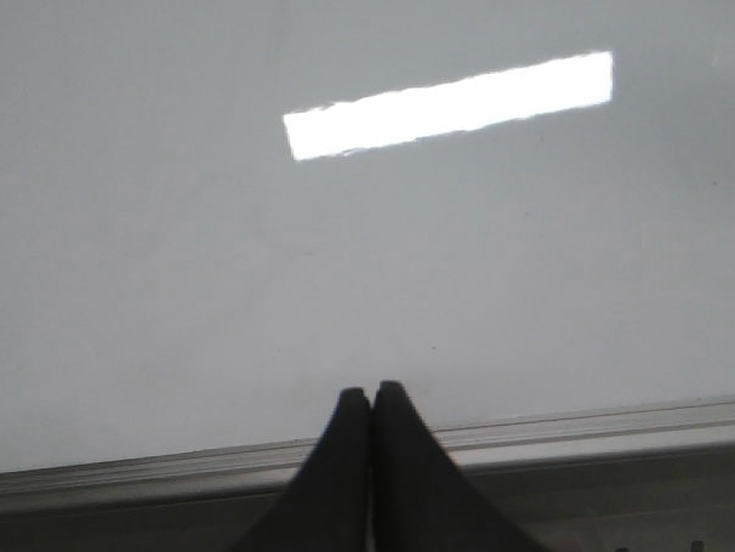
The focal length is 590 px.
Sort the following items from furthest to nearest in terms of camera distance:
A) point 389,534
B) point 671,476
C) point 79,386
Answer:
point 79,386, point 671,476, point 389,534

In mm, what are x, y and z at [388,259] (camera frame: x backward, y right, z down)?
(-282, 10, -8)

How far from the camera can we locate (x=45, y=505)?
0.901ft

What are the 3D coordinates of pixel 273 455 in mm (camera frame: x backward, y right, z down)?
(-269, -42, 81)

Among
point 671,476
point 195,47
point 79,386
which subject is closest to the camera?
point 671,476

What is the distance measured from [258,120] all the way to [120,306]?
115mm

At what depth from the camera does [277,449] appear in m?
0.271

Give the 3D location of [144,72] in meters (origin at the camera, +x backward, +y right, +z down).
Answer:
(-0.318, -0.118, -0.108)

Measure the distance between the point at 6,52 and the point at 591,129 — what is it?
31.3 centimetres

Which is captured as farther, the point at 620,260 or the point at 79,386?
the point at 79,386

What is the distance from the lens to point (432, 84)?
296 millimetres

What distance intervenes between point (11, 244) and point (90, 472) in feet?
0.407

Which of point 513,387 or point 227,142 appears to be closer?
point 513,387

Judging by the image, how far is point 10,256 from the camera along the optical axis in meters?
0.309

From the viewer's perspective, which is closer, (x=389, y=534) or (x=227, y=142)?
(x=389, y=534)

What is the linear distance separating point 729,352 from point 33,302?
0.326 meters

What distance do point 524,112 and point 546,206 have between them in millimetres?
49

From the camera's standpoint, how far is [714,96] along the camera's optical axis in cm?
27.6

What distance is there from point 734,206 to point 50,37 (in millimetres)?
358

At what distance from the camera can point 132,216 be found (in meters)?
0.304

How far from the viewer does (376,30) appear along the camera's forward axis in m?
0.305

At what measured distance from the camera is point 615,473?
0.852 ft

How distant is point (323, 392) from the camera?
27.5cm
